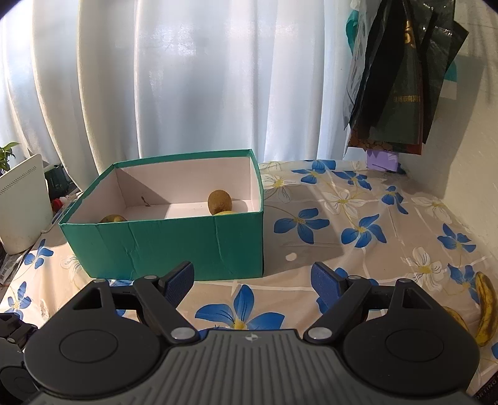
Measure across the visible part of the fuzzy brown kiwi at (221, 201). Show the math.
Physical size ≈ 4.3 cm
Edge pixels: (207, 203), (231, 201)
Size in pixels = sqrt((231 - 207)^2 + (203 - 201)^2) = 24 px
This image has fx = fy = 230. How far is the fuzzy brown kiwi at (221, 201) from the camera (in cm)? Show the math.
Distance = focal length * physical size / size in pixels = 230 * 4.3 / 24 = 41.2 cm
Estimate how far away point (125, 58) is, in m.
0.410
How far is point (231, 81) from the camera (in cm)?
50.4
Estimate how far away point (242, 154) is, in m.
0.417
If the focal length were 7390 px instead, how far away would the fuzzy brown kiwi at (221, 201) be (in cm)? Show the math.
Distance = focal length * physical size / size in pixels = 7390 * 4.3 / 24 = 1324.0 cm
